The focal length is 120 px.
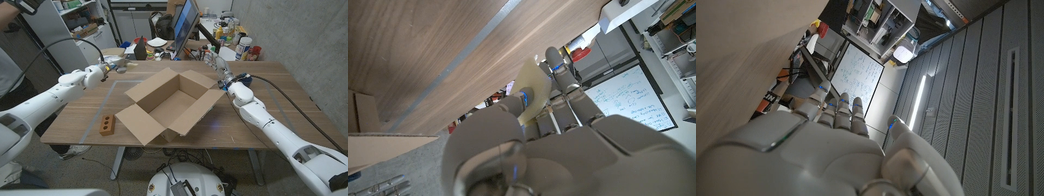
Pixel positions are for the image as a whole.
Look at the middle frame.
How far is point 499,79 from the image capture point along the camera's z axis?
0.446m

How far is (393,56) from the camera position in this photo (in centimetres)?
20.2

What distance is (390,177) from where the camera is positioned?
771mm

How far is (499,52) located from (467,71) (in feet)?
0.328

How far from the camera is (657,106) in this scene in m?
1.452

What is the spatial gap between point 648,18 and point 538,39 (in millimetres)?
1966

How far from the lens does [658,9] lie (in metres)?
1.288

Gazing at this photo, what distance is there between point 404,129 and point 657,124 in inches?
92.13

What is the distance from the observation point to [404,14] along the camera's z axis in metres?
0.157

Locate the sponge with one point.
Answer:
(541, 87)

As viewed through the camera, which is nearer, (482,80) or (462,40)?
(462,40)

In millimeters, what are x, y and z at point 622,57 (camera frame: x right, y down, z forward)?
(1417, -607, 1711)

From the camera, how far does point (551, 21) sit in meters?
0.287

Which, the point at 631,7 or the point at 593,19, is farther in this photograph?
the point at 593,19

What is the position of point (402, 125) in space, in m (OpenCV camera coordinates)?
(-0.454, 0.075, 0.456)

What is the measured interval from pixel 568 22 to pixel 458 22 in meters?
0.264

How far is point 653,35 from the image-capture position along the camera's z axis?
1.477 metres

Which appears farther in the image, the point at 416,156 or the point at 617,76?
the point at 617,76
